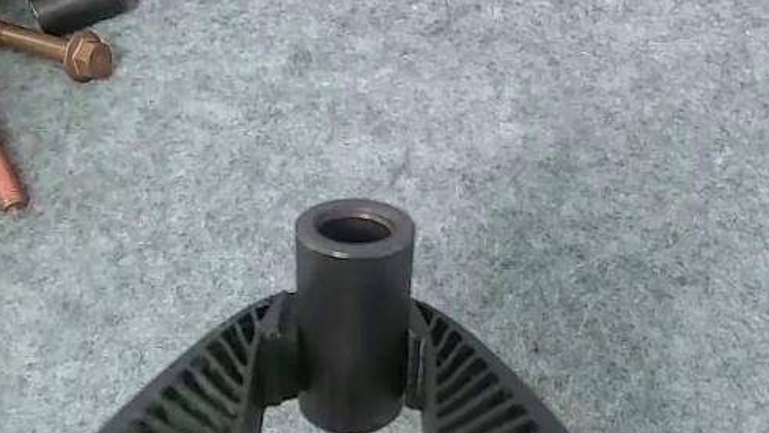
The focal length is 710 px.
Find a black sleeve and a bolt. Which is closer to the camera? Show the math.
Black sleeve: at (353, 303), depth ≈ 11.3 cm
Bolt: at (29, 43), depth ≈ 28.6 cm
Depths: 11.3 < 28.6
Answer: black sleeve
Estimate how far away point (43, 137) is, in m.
0.279
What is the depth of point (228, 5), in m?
0.305
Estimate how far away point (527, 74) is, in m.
0.284
